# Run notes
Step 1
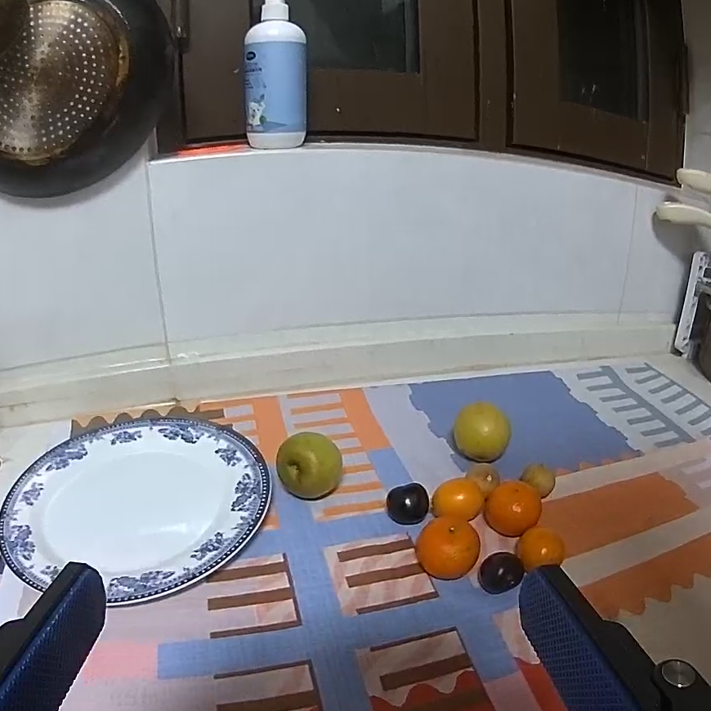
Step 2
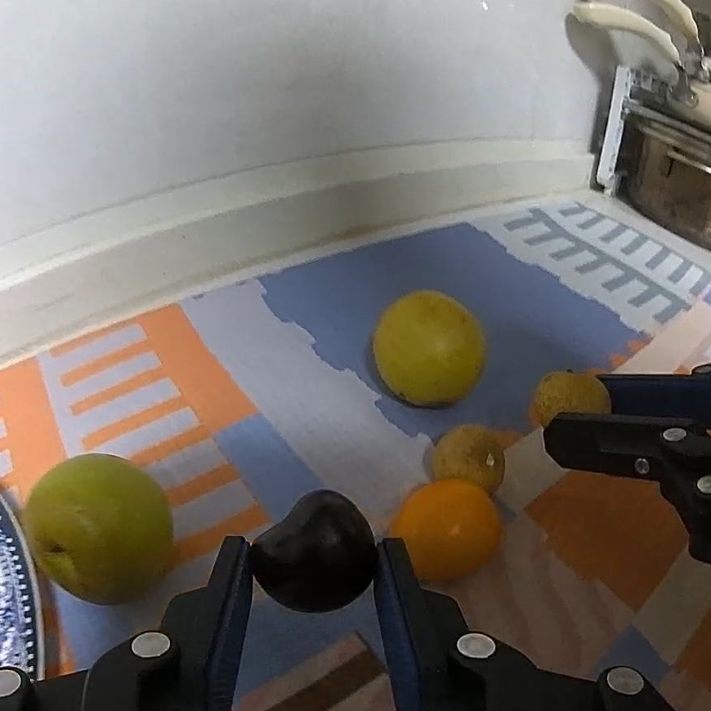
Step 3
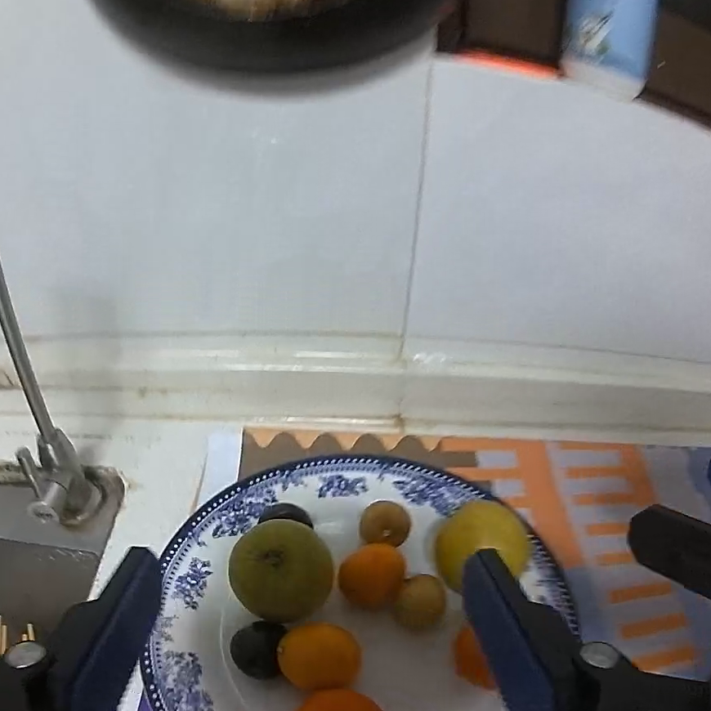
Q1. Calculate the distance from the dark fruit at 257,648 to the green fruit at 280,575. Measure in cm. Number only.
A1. 3.5

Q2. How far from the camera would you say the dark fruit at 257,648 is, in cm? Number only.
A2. 20.4

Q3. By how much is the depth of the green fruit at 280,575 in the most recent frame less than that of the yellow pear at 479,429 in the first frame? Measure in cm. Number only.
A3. 18.0

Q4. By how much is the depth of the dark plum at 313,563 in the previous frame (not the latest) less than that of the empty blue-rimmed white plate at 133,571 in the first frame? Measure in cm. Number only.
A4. 19.3

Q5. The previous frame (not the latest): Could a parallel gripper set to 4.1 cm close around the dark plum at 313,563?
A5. Yes

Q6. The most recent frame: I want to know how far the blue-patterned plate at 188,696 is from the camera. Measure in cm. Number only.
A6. 19.5

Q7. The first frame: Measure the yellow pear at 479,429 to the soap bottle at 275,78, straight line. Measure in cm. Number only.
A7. 36.6

